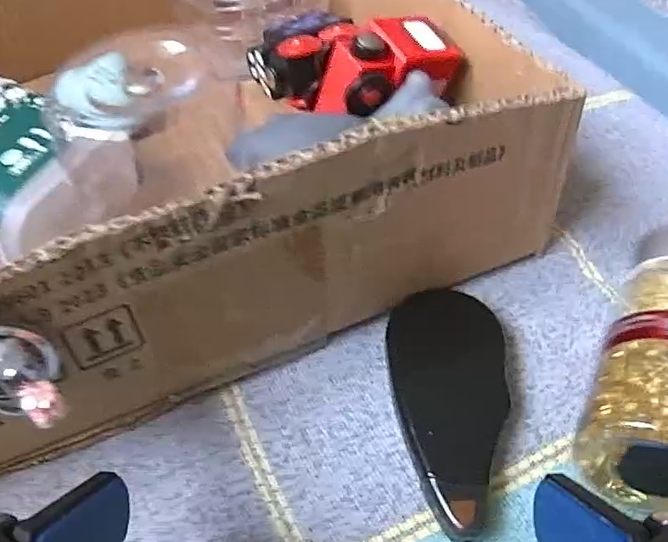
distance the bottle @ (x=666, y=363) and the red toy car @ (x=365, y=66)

About 0.143 m

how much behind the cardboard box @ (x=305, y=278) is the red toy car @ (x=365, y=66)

About 0.036 m

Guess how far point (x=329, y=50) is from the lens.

About 0.262 m

